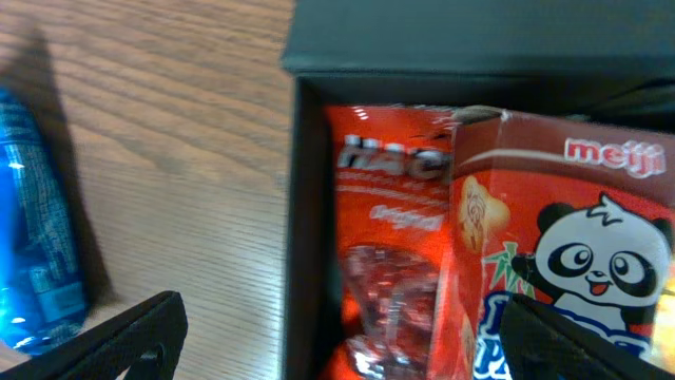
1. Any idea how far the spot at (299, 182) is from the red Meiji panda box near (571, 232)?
9.2 cm
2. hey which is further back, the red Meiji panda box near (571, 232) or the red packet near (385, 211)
The red packet
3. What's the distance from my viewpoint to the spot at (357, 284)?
16.6 cm
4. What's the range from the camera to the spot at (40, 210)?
20.9 cm
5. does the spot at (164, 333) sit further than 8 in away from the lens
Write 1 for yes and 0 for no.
0
